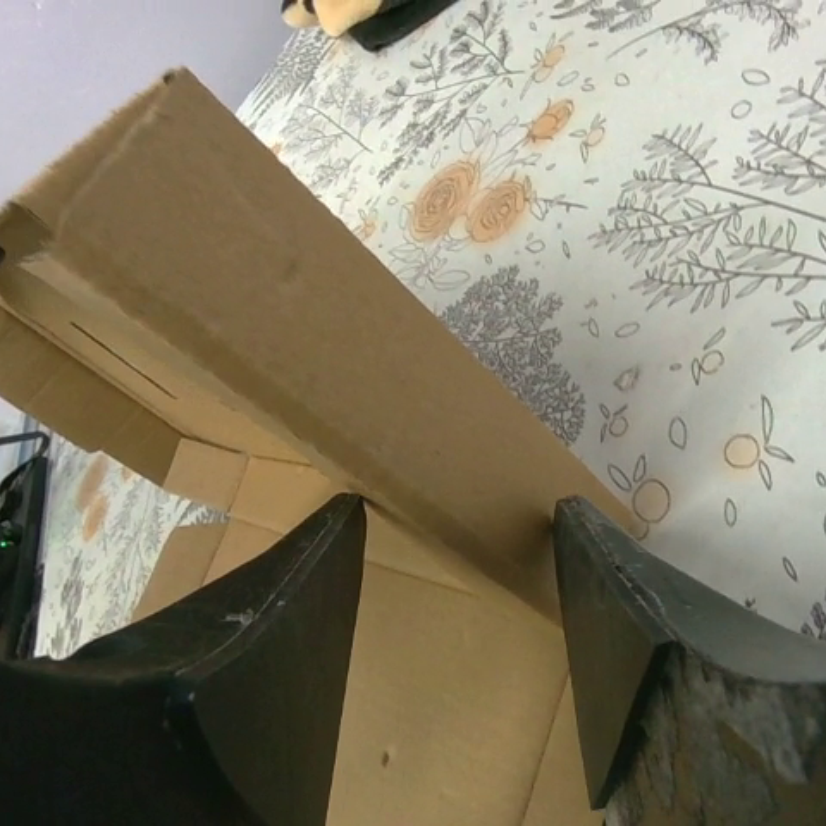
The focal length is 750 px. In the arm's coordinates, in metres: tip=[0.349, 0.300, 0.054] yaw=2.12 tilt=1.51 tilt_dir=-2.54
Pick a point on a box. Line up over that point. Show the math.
Box: at (188, 326)
Spot straight below the gripper: (457, 512)
Error right in the image ≈ 0.008 m (as if seen from straight overhead; perspective puts the point's pixel left of the landing spot)
Error up in the image ≈ 0.000 m
Image right, in the arm's axes = (cos(yaw), sin(yaw)) = (cos(2.12), sin(2.12)) = (-0.522, 0.853)
Image up, in the arm's axes = (-sin(yaw), cos(yaw)) = (-0.853, -0.522)
Move = error right × image right + error up × image up = 0.008 × (-0.522, 0.853) + 0.000 × (-0.853, -0.522) = (-0.004, 0.007) m
Goal = tip + move = (0.349, 0.300) + (-0.004, 0.007) = (0.345, 0.307) m
Distance to move = √((-0.004)² + 0.007²) = 0.008 m
Lined up to begin with (within 0.02 m)? 0.008 < 0.02, so yes
